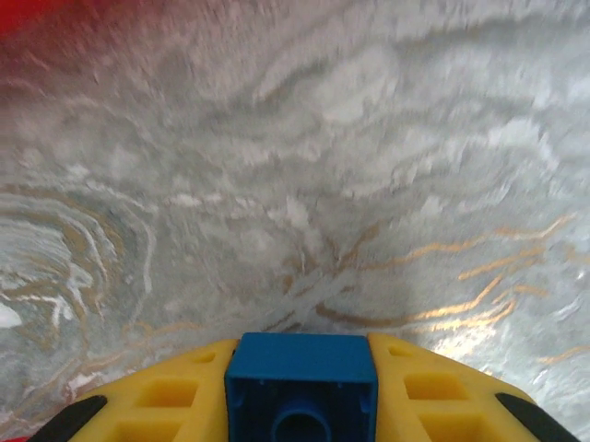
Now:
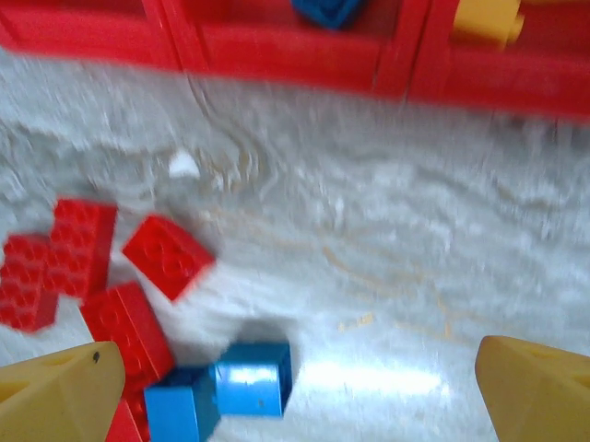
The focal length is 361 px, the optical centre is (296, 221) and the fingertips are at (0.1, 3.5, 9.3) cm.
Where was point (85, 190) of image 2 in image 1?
out of view
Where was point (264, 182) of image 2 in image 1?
[138, 260]
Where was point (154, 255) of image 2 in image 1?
out of view
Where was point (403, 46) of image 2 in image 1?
out of view
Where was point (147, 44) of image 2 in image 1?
out of view
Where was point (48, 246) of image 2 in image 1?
out of view
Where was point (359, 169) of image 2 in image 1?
[288, 125]
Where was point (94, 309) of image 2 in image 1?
out of view
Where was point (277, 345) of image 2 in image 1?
out of view
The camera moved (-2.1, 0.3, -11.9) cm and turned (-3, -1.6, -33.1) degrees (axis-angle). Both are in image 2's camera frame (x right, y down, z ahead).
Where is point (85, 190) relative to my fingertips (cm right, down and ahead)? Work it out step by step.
Same point in image 1: out of view, so can't triangulate
Depth by eye ~ 24.8 cm
Right of the camera = (x - centre x) * depth / focal length = (85 - 296) * 24.8 / 361 = -14.5 cm
Down from the camera = (y - centre y) * depth / focal length = (190 - 221) * 24.8 / 361 = -2.1 cm
From the fingertips = (right, down, depth) - fingertips = (-14.5, -2.1, 24.8) - (0.1, 3.5, 9.3) = (-14.6, -5.6, 15.5) cm
Would closing now pinch that exact spot? no
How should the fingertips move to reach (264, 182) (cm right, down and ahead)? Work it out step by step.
Same point in image 1: (138, 260)
Lens distortion: small
Without the rotation = (138, 260) rotated by (3, 1.6, 33.1) degrees = (159, 153)
Parallax in x = 159 - 264 = -105 px
Pixels from centre = 159 - 296 = -137 px
Depth = (focal length * move right - pixels from centre * move ahead) / parallax = (361 * (-2.1) - (-137) * (-11.9)) / (-105) = (-758.1 - 1630.3) / (-105) = -2388.4 / (-105) = 22.7 cm
Right of the camera = (x - centre x) * depth / focal length = (264 - 296) * 22.7 / 361 = -2.0 cm
Down from the camera = (y - centre y) * depth / focal length = (182 - 221) * 22.7 / 361 = -2.5 cm
From the fingertips = (right, down, depth) - fingertips = (-2.0, -2.5, 22.7) - (0.1, 3.5, 9.3) = (-2.1, -6.0, 13.4) cm
Would closing now pinch that exact spot? no
